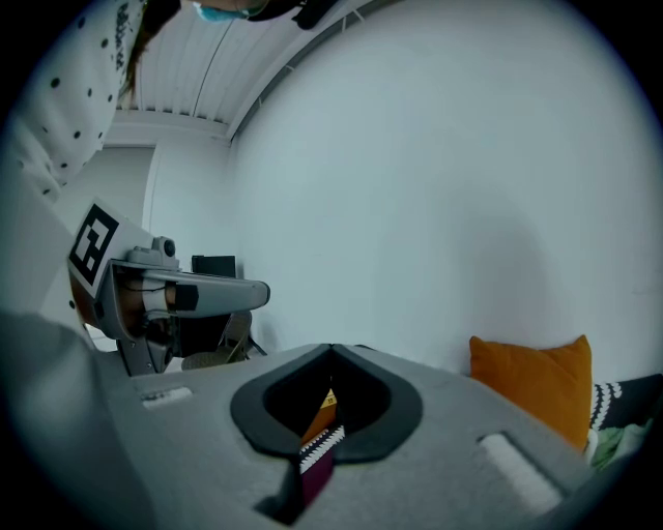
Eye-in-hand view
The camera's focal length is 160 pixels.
am i right that the spot at pixel (278,344) is further from camera than the spot at pixel (225,232)
True or false? False
Is it the case that the spot at pixel (452,294) is closer to the camera than the spot at pixel (391,222)? True or false? True
At what distance from the camera does the spot at pixel (434,169) appear? Tell me briefly. 36.8 centimetres, roughly.
Could you work out the distance between the spot at pixel (225,232) and the spot at pixel (452,294)? Tell me briefly. ~223.2 centimetres
How far is the spot at pixel (391,222) located from the spot at pixel (374,141)? Tell me briefly. About 32.0 centimetres.
Depth reading at the spot at pixel (341,237)? Answer in a sentence. It's 61.5 centimetres away.
